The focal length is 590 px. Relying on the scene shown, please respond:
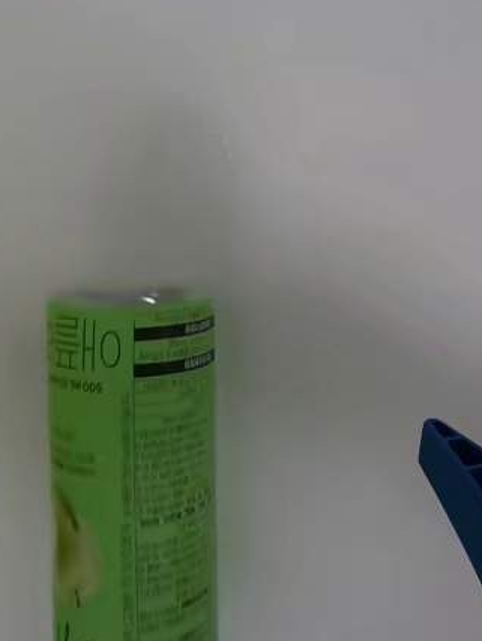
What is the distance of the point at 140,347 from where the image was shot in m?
0.198

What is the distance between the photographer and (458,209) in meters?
0.231

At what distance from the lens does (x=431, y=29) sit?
0.746ft

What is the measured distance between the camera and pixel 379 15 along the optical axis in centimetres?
23.1

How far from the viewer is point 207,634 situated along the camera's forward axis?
225mm

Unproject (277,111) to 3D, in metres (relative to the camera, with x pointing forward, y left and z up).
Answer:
(0.242, -0.015, 0.087)

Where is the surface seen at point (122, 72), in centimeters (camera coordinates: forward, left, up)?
(25.4, 5.3, 11.1)

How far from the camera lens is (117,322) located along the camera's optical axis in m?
0.196

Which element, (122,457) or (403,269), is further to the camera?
(403,269)

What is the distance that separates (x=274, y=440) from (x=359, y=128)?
133 mm

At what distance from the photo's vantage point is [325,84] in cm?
23.7

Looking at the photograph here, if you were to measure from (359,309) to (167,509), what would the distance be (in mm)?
107

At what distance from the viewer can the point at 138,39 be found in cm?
25.1

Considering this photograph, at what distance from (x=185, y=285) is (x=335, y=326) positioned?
66 millimetres

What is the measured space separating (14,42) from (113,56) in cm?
5.2

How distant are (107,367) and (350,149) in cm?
12.9

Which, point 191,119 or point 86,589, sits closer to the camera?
point 86,589

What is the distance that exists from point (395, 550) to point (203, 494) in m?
0.085

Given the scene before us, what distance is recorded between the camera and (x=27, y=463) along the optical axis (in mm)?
277

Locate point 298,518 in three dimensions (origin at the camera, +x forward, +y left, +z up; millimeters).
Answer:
(254, -23, -82)

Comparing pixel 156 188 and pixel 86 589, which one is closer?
pixel 86 589
